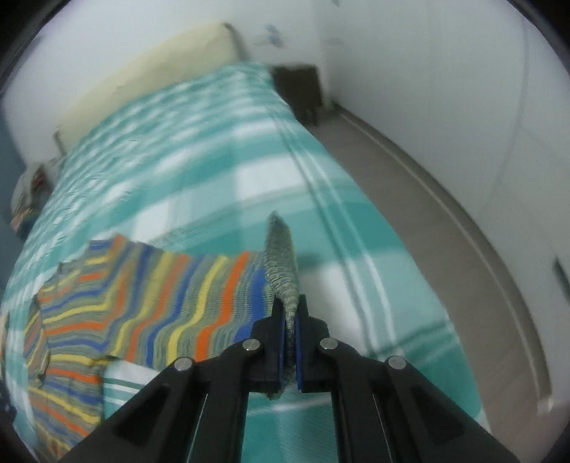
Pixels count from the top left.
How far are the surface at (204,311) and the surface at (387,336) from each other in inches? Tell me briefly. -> Close to 5.8 in.
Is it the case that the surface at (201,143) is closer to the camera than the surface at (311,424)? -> no
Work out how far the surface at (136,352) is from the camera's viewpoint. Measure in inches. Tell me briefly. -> Estimated at 6.0 in.
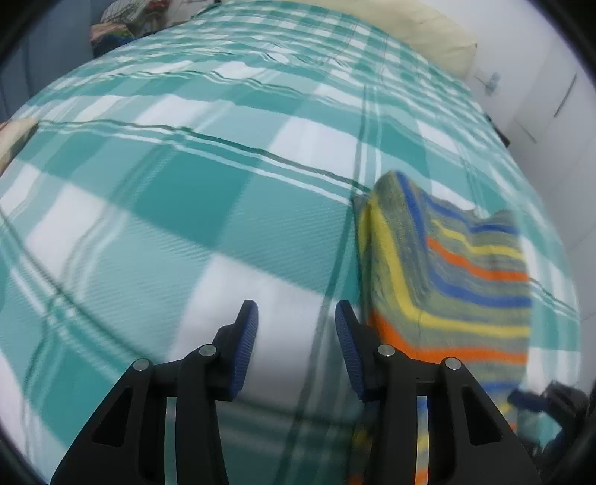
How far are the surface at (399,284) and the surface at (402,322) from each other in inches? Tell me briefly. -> Close to 0.8 in.
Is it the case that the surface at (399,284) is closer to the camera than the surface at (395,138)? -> yes
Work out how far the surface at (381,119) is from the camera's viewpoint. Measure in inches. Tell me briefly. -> Estimated at 8.9 in.
